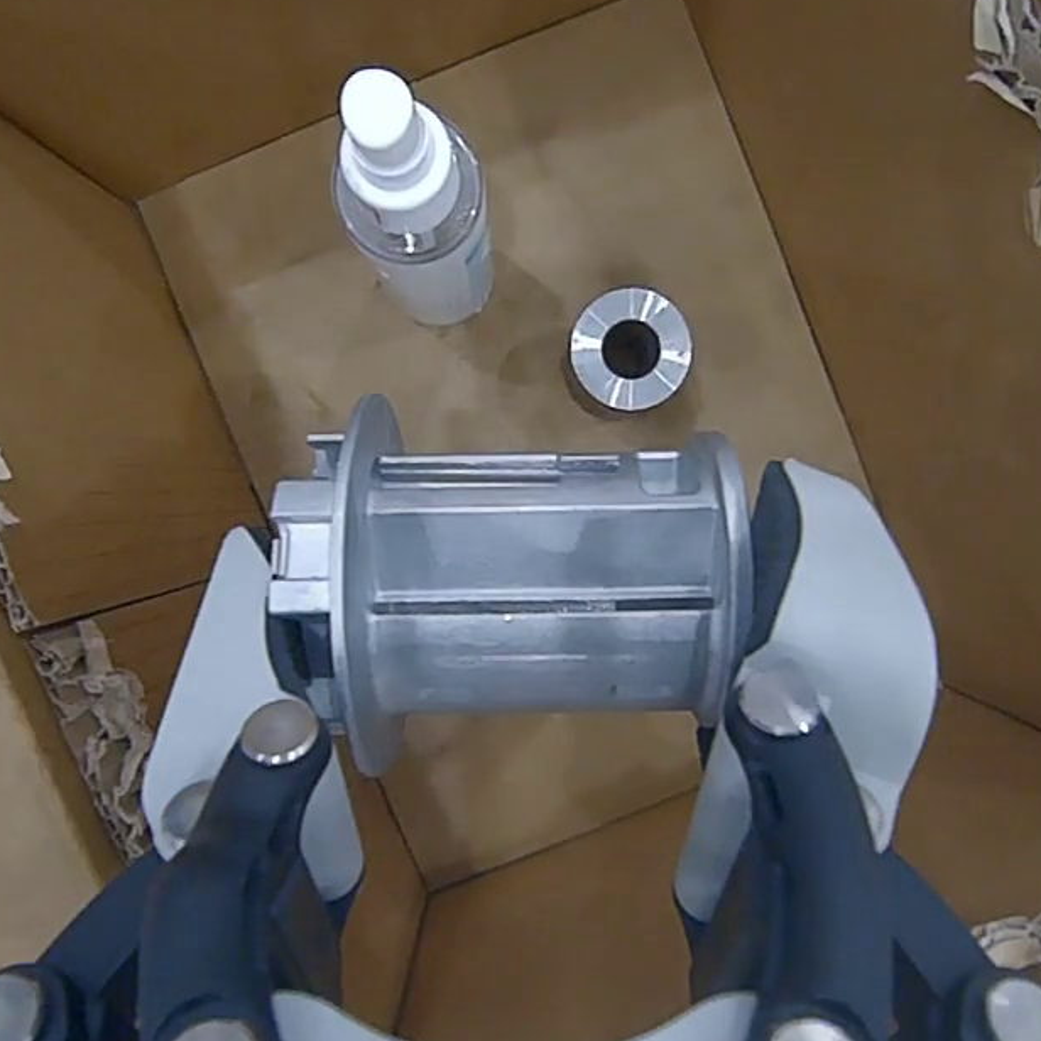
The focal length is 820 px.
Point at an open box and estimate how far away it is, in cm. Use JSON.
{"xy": [847, 105], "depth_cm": 21.9}
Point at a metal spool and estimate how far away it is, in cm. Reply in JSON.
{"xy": [539, 541], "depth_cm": 10.4}
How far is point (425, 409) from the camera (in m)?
0.313
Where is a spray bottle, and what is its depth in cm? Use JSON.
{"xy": [419, 212], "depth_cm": 19.8}
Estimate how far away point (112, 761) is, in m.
0.173
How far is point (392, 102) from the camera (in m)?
0.169
